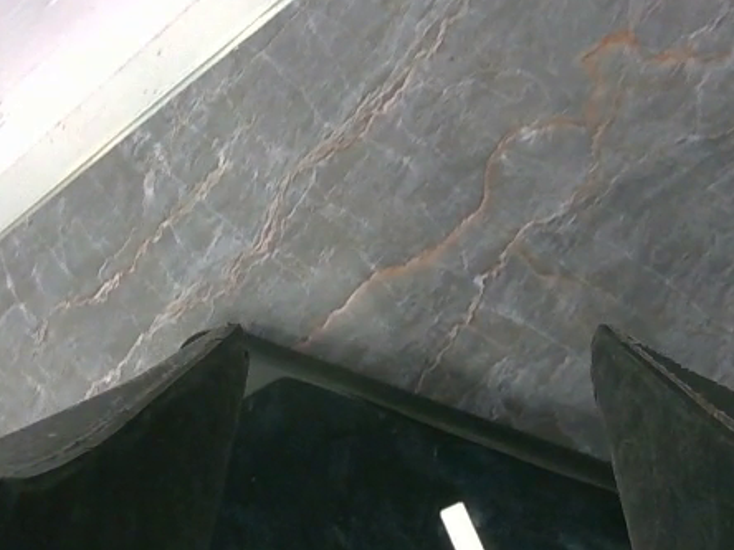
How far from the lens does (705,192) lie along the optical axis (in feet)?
0.469

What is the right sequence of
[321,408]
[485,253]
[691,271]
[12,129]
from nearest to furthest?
[691,271] → [485,253] → [321,408] → [12,129]

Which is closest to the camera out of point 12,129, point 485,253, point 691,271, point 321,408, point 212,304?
point 691,271

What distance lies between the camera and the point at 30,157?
0.253m

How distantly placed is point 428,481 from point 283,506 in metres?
0.047

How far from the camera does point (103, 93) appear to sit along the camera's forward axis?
0.235 metres

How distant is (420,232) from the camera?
0.178 metres

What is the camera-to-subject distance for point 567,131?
0.158 metres

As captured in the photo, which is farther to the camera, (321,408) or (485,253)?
(321,408)

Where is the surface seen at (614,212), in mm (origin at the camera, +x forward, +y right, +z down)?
(153, 60, -15)

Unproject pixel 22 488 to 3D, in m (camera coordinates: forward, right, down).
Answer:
(0.071, -0.036, 0.022)

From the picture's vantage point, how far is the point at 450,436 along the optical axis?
0.566ft

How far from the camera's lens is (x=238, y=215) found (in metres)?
0.207

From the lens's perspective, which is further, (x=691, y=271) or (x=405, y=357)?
(x=405, y=357)

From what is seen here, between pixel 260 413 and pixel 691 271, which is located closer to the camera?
pixel 691 271

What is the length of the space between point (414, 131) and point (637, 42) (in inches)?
2.44

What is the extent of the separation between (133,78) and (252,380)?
0.374ft

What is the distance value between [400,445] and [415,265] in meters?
0.049

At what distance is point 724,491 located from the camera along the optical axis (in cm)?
8.1

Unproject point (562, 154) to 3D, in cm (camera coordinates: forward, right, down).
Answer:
(15.9, 4.9, -3.0)

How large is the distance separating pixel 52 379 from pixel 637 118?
0.219m

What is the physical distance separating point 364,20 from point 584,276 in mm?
96

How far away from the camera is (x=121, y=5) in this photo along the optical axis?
0.218m
